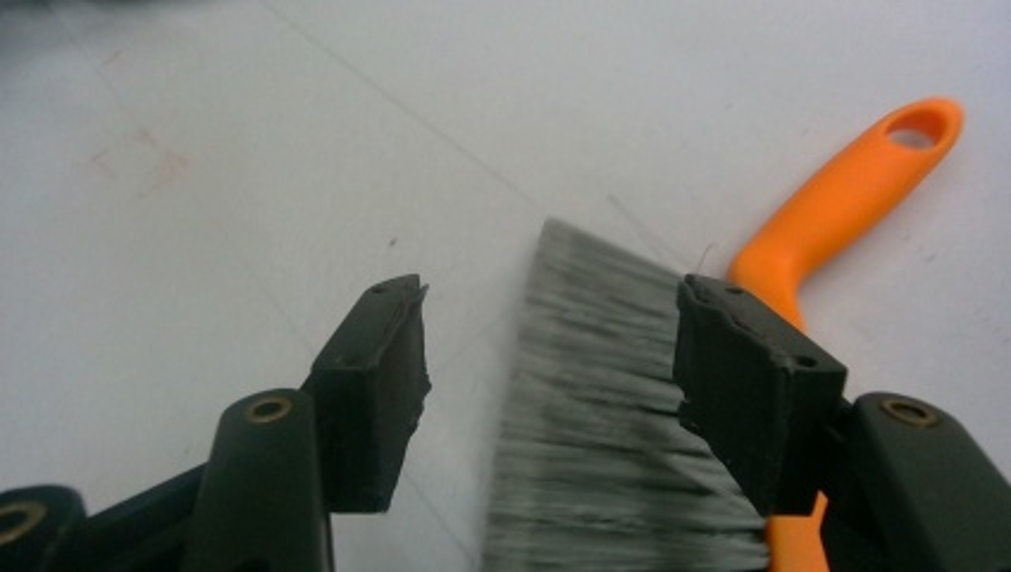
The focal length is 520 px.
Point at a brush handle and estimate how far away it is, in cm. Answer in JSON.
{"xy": [869, 177], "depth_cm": 16.5}
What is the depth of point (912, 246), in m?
0.166
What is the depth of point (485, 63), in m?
0.238
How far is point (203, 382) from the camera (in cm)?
16.5
